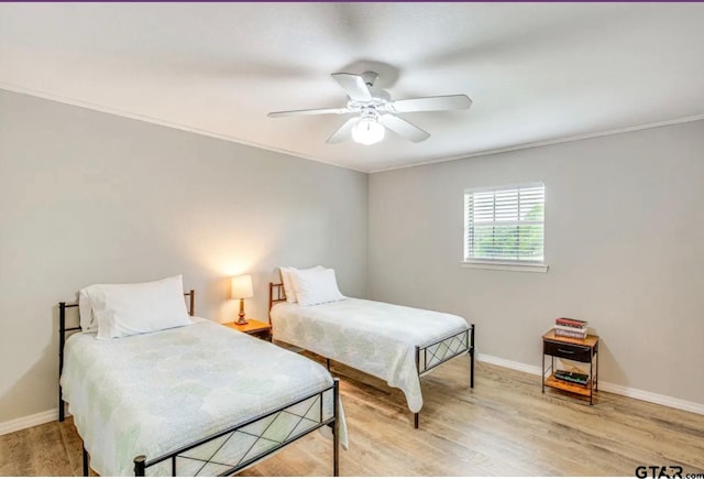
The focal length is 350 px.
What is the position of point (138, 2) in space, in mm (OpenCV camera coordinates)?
(-955, -1055, 1580)

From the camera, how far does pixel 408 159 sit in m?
4.61

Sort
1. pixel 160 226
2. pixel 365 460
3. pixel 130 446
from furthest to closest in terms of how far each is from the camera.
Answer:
pixel 160 226
pixel 365 460
pixel 130 446

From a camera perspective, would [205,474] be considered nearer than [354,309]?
Yes

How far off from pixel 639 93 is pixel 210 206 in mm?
3744

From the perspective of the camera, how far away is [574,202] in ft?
11.8

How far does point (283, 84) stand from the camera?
241 centimetres

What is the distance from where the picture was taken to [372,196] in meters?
5.42

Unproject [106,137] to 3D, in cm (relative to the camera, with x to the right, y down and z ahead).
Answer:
(-208, -86, 299)

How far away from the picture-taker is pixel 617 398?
3254mm

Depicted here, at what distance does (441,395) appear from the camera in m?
3.28

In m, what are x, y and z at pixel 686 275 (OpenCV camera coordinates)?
(2.87, 0.31, 3.04)

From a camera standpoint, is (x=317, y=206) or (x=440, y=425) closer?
(x=440, y=425)

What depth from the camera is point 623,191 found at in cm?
332

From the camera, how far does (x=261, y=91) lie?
256 centimetres

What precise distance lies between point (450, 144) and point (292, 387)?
3.04 meters

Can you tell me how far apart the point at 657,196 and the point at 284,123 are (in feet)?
11.2

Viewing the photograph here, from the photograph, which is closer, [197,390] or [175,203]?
[197,390]

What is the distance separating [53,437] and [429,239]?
13.5ft

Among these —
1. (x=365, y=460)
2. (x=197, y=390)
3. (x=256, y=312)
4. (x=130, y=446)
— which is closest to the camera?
(x=130, y=446)

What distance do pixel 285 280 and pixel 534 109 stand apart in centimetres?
301

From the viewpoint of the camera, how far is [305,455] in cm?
235

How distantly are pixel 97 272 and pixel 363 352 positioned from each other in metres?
2.33
